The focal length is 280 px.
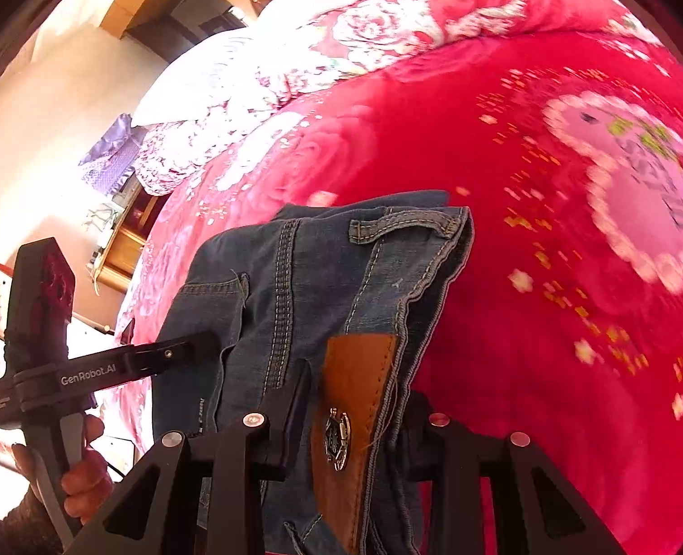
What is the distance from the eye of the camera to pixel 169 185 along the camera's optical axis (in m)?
0.820

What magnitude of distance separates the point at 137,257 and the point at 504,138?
6.509ft

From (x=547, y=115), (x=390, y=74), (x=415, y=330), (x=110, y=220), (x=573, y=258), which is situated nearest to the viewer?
(x=415, y=330)

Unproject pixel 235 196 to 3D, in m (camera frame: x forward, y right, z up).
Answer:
(0.445, -0.183, 0.143)

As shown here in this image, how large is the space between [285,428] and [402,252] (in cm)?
8.4

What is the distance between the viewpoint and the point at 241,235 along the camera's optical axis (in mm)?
194

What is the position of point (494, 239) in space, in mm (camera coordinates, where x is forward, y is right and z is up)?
(173, 107, 28)

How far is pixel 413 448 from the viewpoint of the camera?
0.068m

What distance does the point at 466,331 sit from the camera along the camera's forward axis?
157 mm

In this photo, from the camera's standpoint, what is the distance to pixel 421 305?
103 mm

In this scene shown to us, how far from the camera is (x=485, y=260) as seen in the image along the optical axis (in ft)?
0.560

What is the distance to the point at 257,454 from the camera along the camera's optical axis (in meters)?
0.065

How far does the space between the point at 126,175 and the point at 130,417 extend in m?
1.759

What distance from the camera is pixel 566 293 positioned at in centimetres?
12.9

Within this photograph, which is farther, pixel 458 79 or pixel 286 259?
pixel 458 79

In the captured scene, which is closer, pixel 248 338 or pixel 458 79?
pixel 248 338

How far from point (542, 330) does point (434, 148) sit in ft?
0.636

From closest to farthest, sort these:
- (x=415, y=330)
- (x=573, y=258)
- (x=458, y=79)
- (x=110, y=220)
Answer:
(x=415, y=330), (x=573, y=258), (x=458, y=79), (x=110, y=220)

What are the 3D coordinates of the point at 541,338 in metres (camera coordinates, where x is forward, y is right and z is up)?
(0.129, 0.117, -0.034)

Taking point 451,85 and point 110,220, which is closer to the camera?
point 451,85

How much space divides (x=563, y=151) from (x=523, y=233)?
10.1cm

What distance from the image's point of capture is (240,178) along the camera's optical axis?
477 mm

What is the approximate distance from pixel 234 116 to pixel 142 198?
154.0 centimetres
